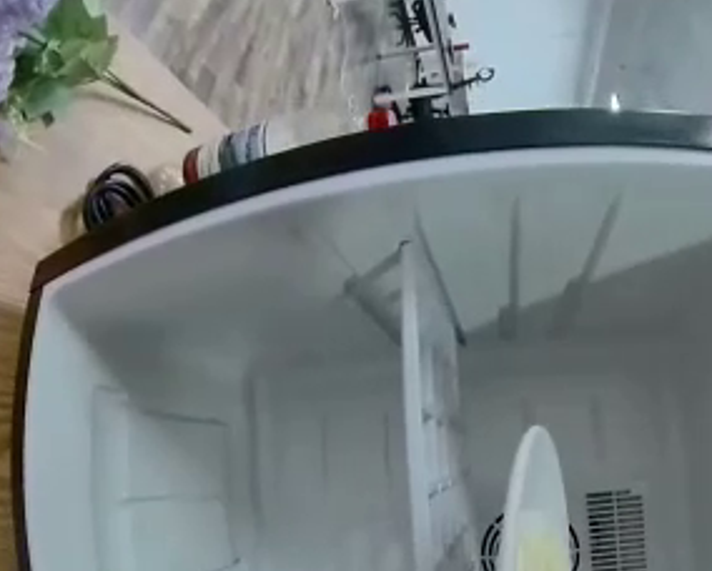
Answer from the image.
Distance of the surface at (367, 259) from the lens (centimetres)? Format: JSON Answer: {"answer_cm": 19.0}
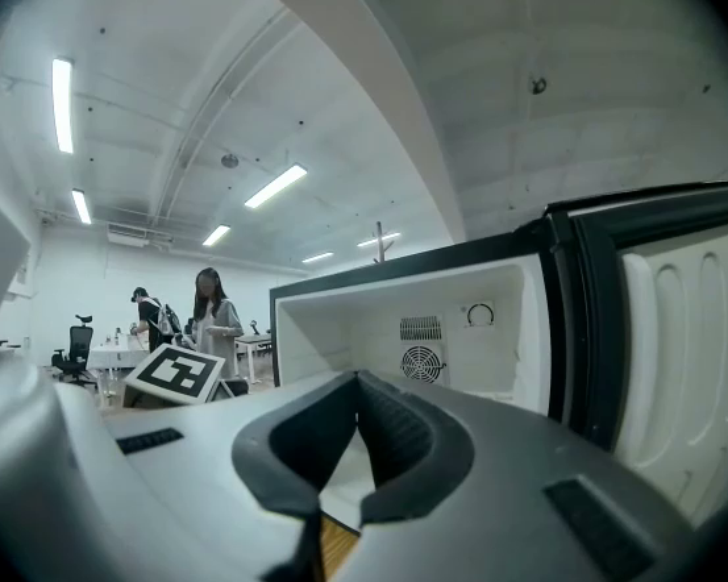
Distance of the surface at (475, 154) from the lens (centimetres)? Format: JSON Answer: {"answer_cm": 267.8}
